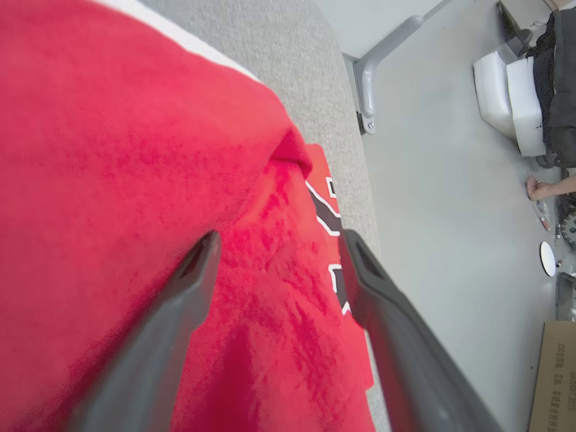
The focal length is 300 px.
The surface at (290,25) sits 23.0cm from the camera.
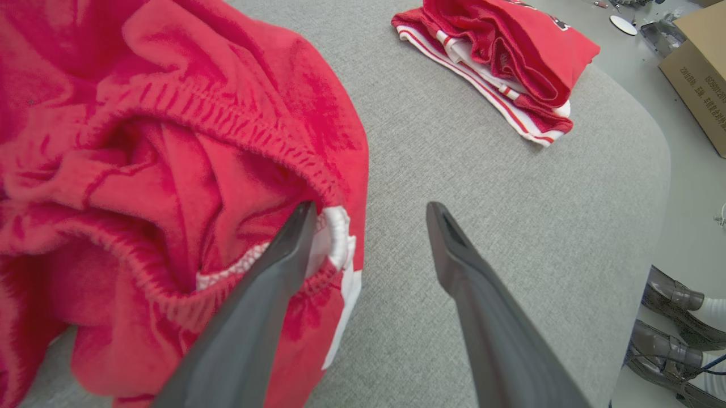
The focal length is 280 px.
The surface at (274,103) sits 11.1cm from the camera.
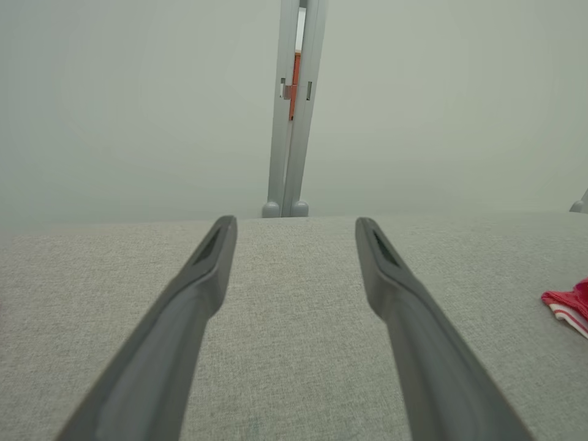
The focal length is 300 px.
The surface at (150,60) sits 48.6cm from the camera.
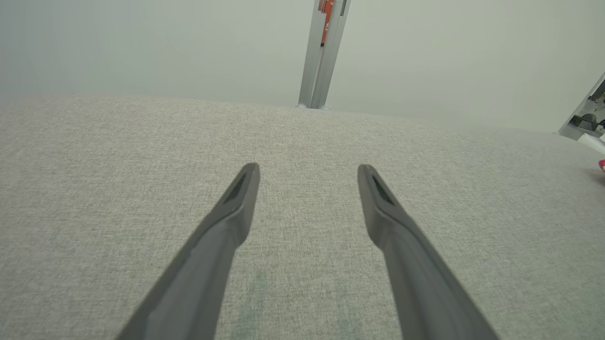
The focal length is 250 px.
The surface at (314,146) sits 26.2cm from the camera.
